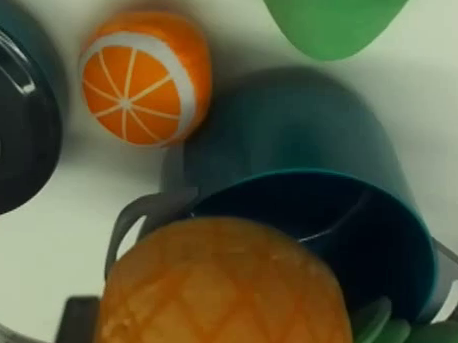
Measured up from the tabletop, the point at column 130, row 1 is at 0.000 m.
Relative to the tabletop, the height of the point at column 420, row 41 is 0.000 m.
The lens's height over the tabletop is 0.297 m.
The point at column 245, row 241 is 0.107 m above the tabletop.
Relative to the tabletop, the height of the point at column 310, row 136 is 0.054 m.
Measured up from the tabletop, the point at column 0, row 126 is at 0.031 m.
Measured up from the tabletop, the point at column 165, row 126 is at 0.041 m.
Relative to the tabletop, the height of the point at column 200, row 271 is 0.123 m.
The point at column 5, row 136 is 0.031 m above the tabletop.
